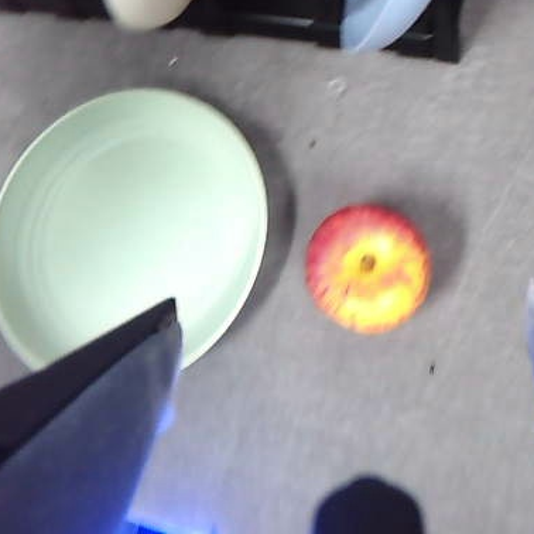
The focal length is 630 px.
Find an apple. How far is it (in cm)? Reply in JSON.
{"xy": [368, 254], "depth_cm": 34.0}
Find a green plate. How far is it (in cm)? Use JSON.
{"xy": [132, 208], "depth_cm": 44.7}
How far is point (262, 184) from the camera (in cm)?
40.3
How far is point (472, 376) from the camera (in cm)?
37.1
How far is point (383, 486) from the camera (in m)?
0.366
